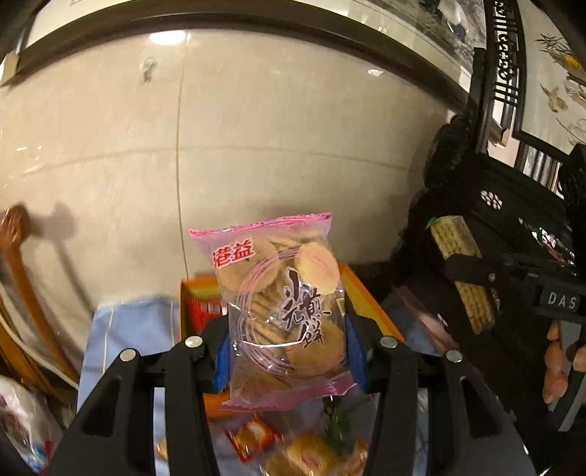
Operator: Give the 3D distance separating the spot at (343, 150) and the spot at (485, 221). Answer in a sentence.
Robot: The spot at (343, 150) and the spot at (485, 221) are 35.2 centimeters apart.
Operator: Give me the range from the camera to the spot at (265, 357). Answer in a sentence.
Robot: The spot at (265, 357) lies at roughly 8.3 centimeters from the camera.
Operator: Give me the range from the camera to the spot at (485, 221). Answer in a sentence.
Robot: The spot at (485, 221) sits 36.9 centimeters from the camera.
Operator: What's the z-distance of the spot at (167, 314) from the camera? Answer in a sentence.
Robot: The range from the camera to the spot at (167, 314) is 40.3 centimeters.
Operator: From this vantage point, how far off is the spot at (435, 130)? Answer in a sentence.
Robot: Seen from the camera, the spot at (435, 130) lies at a depth of 43.8 centimeters.
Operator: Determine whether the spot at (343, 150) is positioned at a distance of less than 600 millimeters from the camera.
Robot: yes
